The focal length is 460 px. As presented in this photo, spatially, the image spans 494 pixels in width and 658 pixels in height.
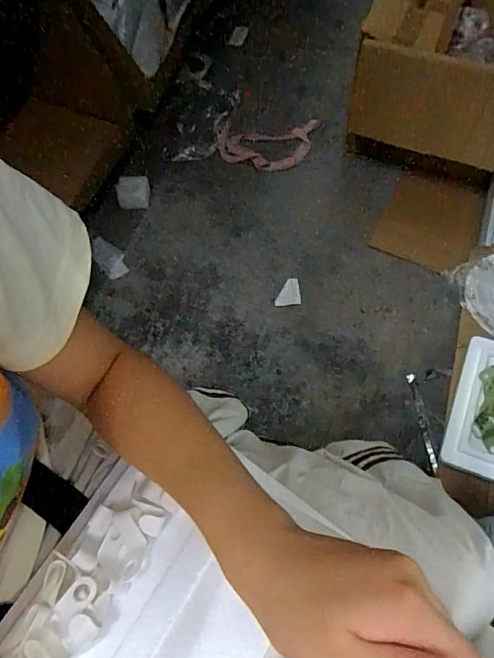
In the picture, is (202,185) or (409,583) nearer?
(409,583)

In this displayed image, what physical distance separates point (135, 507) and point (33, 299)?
16.1 centimetres

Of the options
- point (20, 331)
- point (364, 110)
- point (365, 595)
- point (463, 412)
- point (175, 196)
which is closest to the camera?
point (365, 595)

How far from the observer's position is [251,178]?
1.157 metres

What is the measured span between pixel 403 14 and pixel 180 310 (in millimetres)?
744

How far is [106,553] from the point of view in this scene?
1.083ft

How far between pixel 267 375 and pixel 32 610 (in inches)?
23.39

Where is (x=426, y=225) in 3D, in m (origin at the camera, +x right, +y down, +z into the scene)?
(0.416, -0.239, 1.042)

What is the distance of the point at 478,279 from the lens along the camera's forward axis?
0.792 m

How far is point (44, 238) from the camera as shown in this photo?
0.922ft

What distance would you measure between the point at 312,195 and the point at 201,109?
34.8cm

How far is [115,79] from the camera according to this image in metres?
1.067

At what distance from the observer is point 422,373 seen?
849 mm

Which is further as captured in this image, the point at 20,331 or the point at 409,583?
the point at 20,331

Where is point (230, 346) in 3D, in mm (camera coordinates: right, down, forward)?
(-31, 35, 906)

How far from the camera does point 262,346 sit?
90.3 cm

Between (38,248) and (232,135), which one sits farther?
(232,135)

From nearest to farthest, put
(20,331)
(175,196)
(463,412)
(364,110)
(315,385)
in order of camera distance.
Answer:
(20,331) < (463,412) < (315,385) < (364,110) < (175,196)

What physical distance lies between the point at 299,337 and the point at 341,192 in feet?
1.354

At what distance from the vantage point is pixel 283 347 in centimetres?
89.8

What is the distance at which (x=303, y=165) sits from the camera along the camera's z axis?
109.4 cm

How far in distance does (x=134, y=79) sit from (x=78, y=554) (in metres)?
1.018

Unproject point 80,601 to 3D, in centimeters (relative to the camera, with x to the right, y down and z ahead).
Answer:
(-10.8, 17.9, 29.9)
